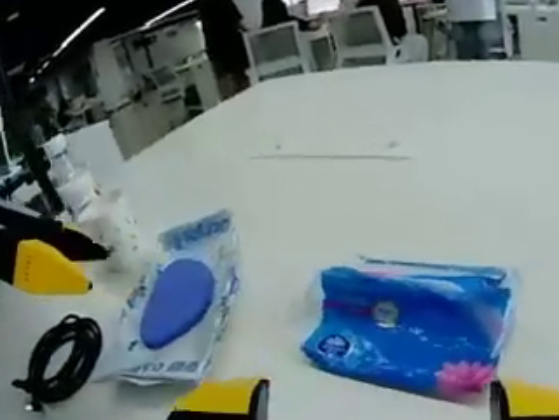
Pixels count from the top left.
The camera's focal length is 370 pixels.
Could you work out the distance between the surface at (x=537, y=210) and the surface at (x=89, y=408)? Reply in plain English. -> The direct distance between the surface at (x=537, y=210) and the surface at (x=89, y=408) works out to 44.6 centimeters.
I'd like the distance from the camera to the surface at (x=505, y=352). Reply in plain English. -> Measured from the camera, the surface at (x=505, y=352) is 18.7 centimeters away.
Need the closer of the surface at (x=89, y=408) and the surface at (x=189, y=9) to the camera. Reply in plain English. -> Between the surface at (x=89, y=408) and the surface at (x=189, y=9), the one closer to the camera is the surface at (x=89, y=408).
Does the camera see the surface at (x=470, y=137) from a shorter distance than the surface at (x=339, y=238)? True or false? -> False.
What distance is the surface at (x=537, y=210) from the camera at? Reply in plain English. -> The camera sees the surface at (x=537, y=210) at a depth of 28.3 centimeters.
